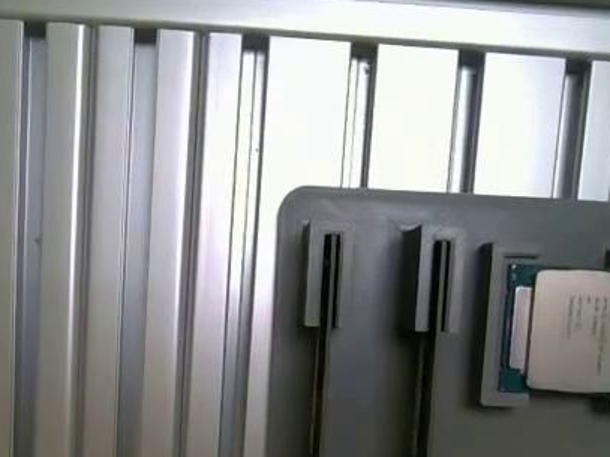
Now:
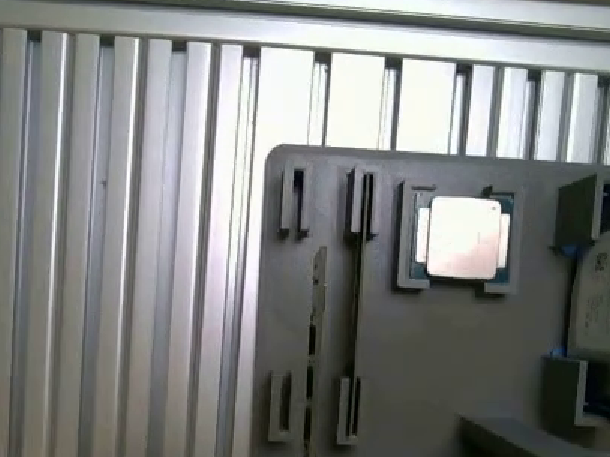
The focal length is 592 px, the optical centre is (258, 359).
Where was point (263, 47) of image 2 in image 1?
[273, 36]
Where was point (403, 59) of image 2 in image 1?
[487, 52]
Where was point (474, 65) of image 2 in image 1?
[594, 60]
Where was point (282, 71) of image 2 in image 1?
[303, 68]
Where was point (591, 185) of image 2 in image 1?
out of view
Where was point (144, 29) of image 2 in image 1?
[91, 12]
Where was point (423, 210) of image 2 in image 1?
[522, 290]
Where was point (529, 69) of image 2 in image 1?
out of view
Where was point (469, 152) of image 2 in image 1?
[585, 193]
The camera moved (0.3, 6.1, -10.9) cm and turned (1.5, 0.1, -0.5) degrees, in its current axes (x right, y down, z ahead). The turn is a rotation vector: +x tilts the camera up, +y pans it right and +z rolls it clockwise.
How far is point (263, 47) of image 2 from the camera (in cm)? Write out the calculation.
Match in image 1: (273, 36)
Lens distortion: small
Corrected for the turn = (273, 36) rotated by (-1.5, -0.1, 0.5) degrees = (274, 56)
Parallax in x = 274 - 263 = 11 px
Pixels from centre = 274 - 258 = 16 px
Depth = (focal length * move right - pixels from centre * move ahead) / parallax = (592 * 0.3 - 16 * (-10.9)) / 11 = (177.6 - (-174.4)) / 11 = 352 / 11 = 32.0 cm
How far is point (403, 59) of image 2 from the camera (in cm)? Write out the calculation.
Match in image 1: (487, 52)
Lens distortion: small
Corrected for the turn = (487, 52) rotated by (-1.5, -0.1, 0.5) degrees = (485, 74)
Parallax in x = 485 - 403 = 82 px
Pixels from centre = 485 - 258 = 227 px
Depth = (focal length * move right - pixels from centre * move ahead) / parallax = (592 * 0.3 - 227 * (-10.9)) / 82 = (177.6 - (-2474.3)) / 82 = 2651.9 / 82 = 32.3 cm
